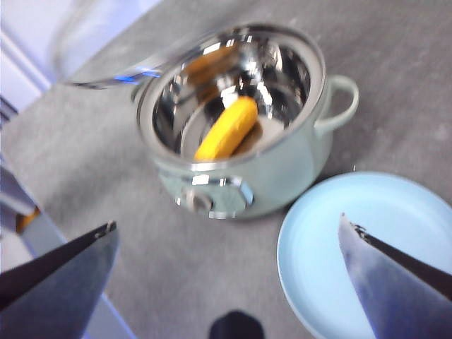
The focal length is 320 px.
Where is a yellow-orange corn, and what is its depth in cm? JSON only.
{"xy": [228, 130], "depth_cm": 41.4}
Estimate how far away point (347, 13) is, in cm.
61.8
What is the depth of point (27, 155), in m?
0.635
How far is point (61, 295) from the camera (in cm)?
8.9
